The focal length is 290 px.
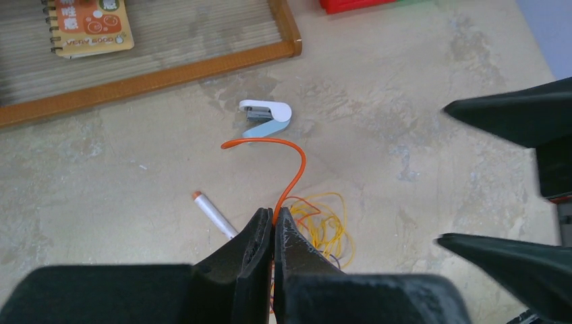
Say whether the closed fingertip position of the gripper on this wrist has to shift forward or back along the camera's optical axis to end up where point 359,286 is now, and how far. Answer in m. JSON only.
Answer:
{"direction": "back", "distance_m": 0.116}

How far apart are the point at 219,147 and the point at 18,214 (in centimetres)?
22.8

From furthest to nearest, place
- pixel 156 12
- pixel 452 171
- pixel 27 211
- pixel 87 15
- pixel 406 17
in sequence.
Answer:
pixel 406 17
pixel 452 171
pixel 156 12
pixel 87 15
pixel 27 211

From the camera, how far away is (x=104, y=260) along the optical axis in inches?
12.73

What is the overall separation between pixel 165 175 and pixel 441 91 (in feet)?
1.39

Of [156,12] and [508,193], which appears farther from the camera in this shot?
[508,193]

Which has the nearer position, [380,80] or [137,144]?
[137,144]

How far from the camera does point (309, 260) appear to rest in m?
0.08

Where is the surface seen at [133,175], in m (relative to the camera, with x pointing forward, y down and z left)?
(0.345, 0.012, 0.188)

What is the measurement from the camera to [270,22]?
0.41m

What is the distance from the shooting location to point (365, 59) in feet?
1.43

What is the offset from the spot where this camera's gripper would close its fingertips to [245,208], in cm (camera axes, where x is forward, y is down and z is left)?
(21.6, 3.0, 4.9)

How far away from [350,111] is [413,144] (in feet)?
0.35

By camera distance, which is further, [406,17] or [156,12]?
[406,17]

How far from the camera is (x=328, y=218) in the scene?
0.38m

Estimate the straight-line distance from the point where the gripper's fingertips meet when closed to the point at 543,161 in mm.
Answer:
189

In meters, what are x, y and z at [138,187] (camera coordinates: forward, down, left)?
(0.343, 0.028, 0.181)

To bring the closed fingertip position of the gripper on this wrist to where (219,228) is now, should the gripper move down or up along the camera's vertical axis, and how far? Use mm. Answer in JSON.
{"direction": "down", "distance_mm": 52}

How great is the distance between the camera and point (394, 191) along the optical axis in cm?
40.9

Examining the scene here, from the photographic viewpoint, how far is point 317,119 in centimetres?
40.4

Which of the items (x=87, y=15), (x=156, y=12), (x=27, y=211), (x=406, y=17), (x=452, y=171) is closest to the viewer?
(x=27, y=211)

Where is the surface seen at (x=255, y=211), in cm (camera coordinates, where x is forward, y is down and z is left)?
(36.6, 5.9, 4.4)

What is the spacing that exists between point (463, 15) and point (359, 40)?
8.28 inches

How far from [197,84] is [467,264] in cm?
45.2

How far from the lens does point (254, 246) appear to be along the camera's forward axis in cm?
9.1

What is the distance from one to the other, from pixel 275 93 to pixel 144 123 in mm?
172

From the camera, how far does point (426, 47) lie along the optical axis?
46.5 centimetres
